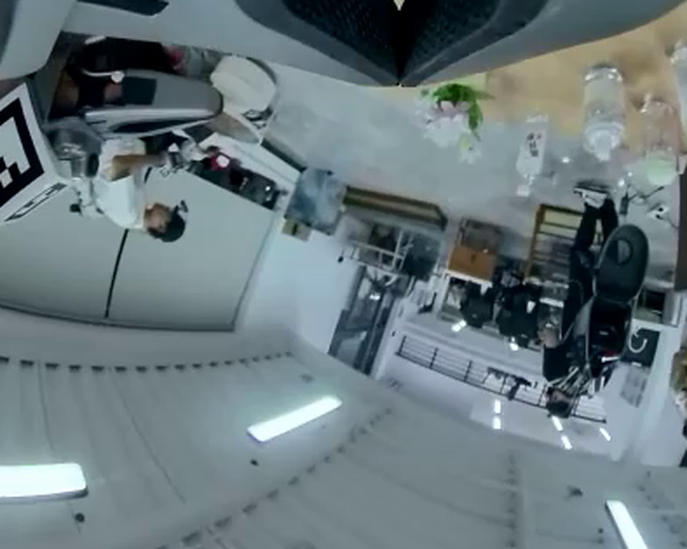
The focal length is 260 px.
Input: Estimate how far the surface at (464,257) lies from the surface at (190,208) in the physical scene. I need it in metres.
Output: Around 3.31 m.
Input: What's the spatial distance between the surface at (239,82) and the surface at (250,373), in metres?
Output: roughly 3.36 m
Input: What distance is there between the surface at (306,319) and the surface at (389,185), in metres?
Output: Somewhere around 2.85 m.
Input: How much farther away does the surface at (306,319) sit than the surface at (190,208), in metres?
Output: By about 1.91 m.
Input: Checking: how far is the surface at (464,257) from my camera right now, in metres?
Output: 3.06 m.
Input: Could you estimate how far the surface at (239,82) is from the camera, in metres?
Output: Its depth is about 1.39 m.
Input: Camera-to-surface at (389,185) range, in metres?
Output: It's about 2.99 m away.
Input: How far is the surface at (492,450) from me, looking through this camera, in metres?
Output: Approximately 2.91 m.
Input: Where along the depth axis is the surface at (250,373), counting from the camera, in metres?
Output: It's about 3.59 m away.
